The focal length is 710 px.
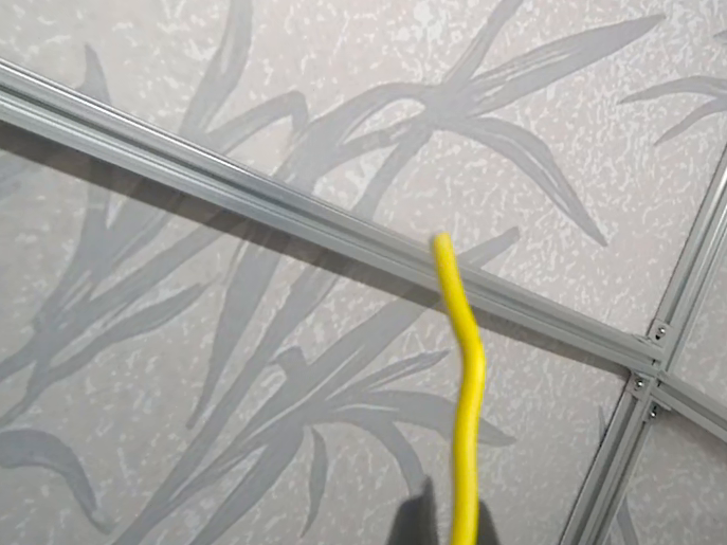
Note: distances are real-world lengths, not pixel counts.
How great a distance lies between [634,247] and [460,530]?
2.577 feet

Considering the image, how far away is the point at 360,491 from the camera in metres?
0.731

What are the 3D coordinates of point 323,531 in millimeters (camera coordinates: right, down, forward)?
(-31, 217, 724)

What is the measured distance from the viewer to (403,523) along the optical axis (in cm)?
9.4

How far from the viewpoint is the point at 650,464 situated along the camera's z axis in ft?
2.821

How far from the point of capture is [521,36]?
640 millimetres

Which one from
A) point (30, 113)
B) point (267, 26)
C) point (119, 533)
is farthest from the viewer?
point (119, 533)

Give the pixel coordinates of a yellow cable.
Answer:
(468,382)

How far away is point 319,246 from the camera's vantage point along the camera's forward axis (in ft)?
2.029

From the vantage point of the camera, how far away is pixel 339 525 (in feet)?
2.399

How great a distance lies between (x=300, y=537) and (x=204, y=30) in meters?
0.435

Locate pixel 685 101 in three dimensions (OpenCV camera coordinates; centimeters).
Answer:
(37.6, -18.5, 77.3)

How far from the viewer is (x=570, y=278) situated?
2.547 feet

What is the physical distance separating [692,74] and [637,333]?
0.298 m

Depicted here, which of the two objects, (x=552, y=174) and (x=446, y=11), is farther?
(x=552, y=174)

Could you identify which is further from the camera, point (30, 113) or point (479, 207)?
point (479, 207)

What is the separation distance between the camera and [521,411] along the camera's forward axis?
806 millimetres

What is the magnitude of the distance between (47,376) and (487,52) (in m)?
0.424
